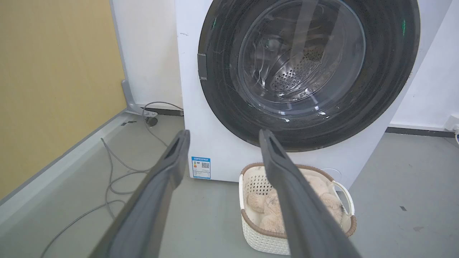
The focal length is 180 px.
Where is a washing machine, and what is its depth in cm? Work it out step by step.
Position in the image: (300, 66)
Edge pixels: (182, 93), (405, 93)
Span in pixels = 405 − 182 = 223 px
True span ≈ 59.7 cm
Depth = focal length × true span / span in pixels = 180 × 59.7 / 223 = 48.2 cm
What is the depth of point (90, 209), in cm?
60.5
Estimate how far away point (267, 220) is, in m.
0.506
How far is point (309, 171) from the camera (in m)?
0.584
